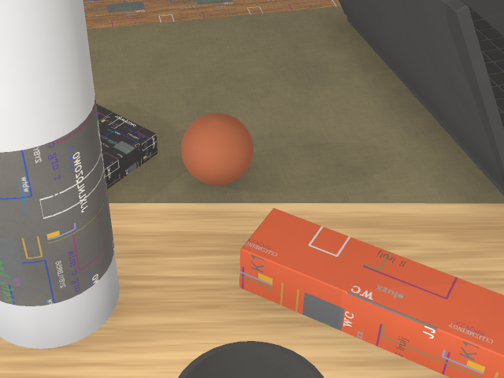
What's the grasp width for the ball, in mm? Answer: Approx. 54 mm.
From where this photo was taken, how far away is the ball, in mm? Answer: Approx. 575 mm.
